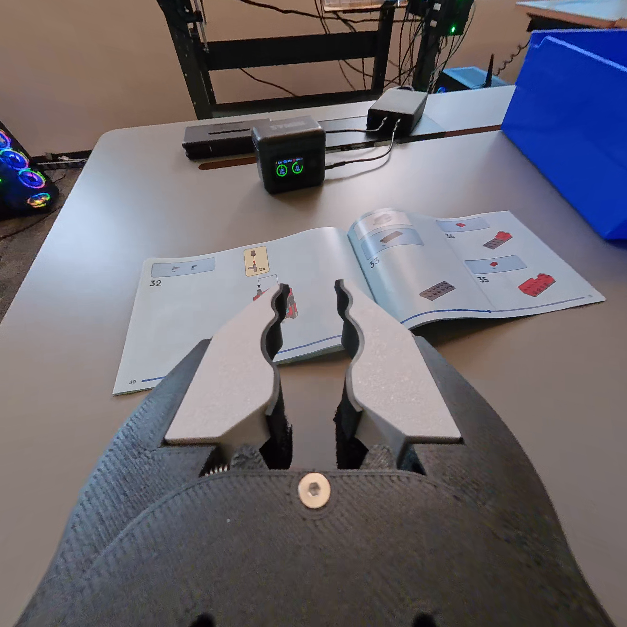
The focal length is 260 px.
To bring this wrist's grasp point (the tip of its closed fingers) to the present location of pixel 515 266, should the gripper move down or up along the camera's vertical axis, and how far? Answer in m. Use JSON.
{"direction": "up", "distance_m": 0.026}

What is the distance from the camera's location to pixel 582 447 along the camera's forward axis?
0.504ft

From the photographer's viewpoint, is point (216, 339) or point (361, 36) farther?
point (361, 36)

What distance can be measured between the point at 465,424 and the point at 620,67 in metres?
0.374

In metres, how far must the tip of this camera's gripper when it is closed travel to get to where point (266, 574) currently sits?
0.125

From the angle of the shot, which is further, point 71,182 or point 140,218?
point 71,182

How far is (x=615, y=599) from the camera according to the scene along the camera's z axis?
11.8 centimetres

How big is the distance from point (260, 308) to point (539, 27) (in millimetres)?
2902

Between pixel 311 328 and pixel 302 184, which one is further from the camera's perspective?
pixel 302 184

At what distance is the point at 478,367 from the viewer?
0.602 ft

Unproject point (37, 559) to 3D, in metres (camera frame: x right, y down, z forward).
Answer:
(-0.136, 0.121, 0.129)

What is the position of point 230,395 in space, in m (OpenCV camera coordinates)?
(-0.023, 0.023, 0.074)

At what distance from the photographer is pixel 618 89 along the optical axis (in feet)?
0.761

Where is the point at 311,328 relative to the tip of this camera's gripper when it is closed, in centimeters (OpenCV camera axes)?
(-0.2, 2.7, 4.1)

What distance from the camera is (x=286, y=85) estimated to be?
201.5cm

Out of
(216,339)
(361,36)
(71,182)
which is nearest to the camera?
(216,339)

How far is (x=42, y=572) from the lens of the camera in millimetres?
126

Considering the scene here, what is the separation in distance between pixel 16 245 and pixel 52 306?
2049 millimetres

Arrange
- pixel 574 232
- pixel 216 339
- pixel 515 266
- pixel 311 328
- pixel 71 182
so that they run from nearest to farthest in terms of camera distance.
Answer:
1. pixel 216 339
2. pixel 311 328
3. pixel 515 266
4. pixel 574 232
5. pixel 71 182

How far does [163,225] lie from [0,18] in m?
2.601

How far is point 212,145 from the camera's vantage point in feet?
1.174

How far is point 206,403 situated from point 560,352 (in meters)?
0.237

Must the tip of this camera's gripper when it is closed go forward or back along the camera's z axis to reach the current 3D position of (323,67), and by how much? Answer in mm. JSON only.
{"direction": "forward", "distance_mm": 1825}

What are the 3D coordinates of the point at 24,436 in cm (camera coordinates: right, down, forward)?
(-17.7, 7.6, 16.2)

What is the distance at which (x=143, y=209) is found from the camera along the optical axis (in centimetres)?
29.9

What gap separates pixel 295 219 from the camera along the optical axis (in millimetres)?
284

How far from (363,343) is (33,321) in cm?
27.1
